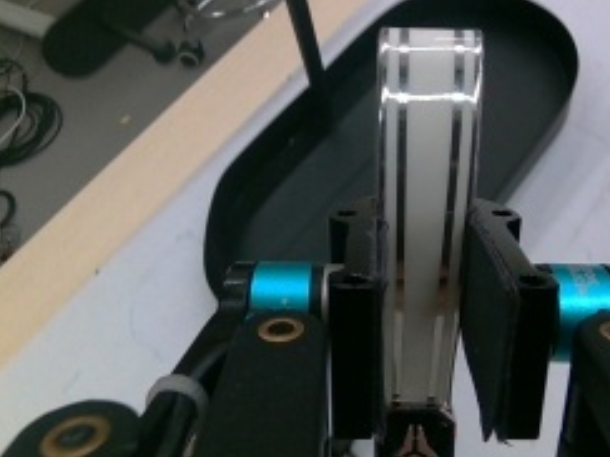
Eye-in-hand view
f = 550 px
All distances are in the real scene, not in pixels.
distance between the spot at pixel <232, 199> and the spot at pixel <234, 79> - 5.5 inches
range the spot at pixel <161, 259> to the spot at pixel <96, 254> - 2.5 inches
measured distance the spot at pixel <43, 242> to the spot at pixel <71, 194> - 36.1 inches
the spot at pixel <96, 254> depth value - 16.3 inches
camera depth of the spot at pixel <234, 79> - 18.2 inches
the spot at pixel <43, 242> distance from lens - 17.1 inches
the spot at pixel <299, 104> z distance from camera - 14.9 inches
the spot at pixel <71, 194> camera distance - 50.7 inches
